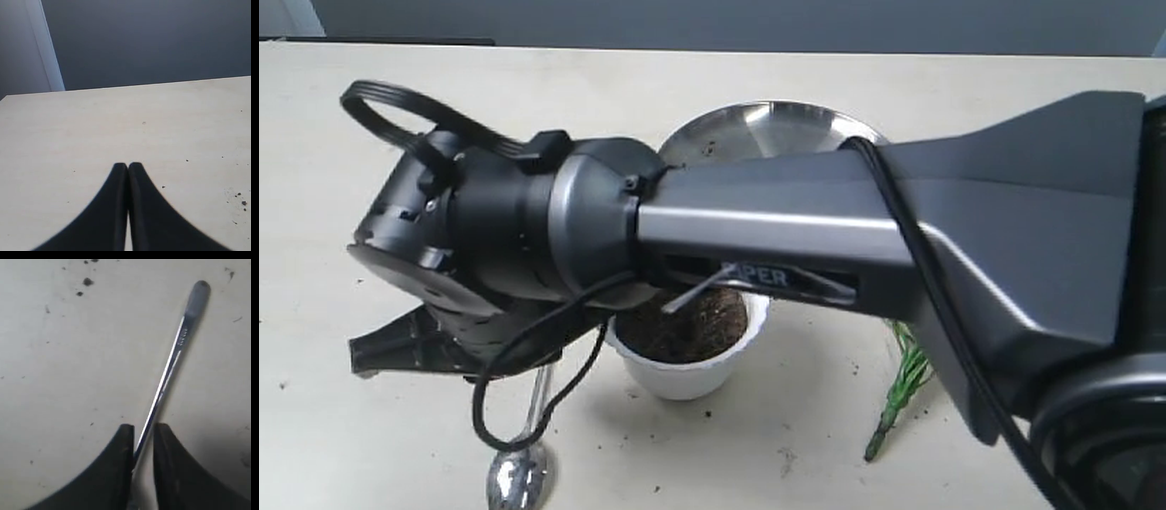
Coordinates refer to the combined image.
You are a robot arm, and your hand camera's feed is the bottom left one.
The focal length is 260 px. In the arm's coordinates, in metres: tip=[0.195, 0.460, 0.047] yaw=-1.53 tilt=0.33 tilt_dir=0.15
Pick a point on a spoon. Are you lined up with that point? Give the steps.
Spoon: pixel (170, 363)
Spot straight below the gripper: (146, 418)
Error right in the picture ≈ 0.016 m
Error up in the picture ≈ 0.037 m
Picture right, in the arm's axes = (cos(yaw), sin(yaw)) = (cos(-1.53), sin(-1.53)) = (0.041, -0.999)
Picture up, in the arm's axes = (-sin(yaw), cos(yaw)) = (0.999, 0.041)
Move = error right * picture right + error up * picture up = 0.016 * (0.041, -0.999) + 0.037 * (0.999, 0.041) = (0.038, -0.014) m
Goal = tip + move = (0.195, 0.460) + (0.038, -0.014) = (0.233, 0.446) m
Length of the move = sqrt(0.038^2 + (-0.014)^2) = 0.040 m
Lined up (within 0.02 m)? 0.040 >= 0.02, so no
